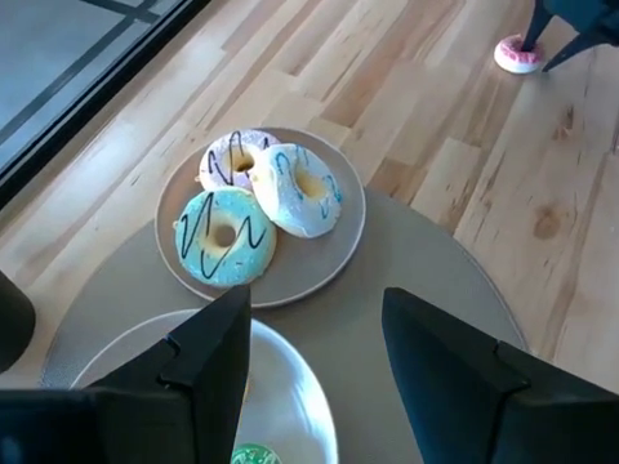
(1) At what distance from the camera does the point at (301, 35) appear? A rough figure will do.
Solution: roughly 52 centimetres
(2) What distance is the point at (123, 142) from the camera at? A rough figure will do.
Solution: roughly 45 centimetres
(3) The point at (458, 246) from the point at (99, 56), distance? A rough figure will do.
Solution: roughly 232 centimetres
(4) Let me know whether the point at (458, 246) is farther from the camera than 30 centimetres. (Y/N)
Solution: Y
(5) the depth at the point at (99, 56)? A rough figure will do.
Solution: roughly 211 centimetres
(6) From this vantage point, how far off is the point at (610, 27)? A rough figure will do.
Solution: roughly 37 centimetres
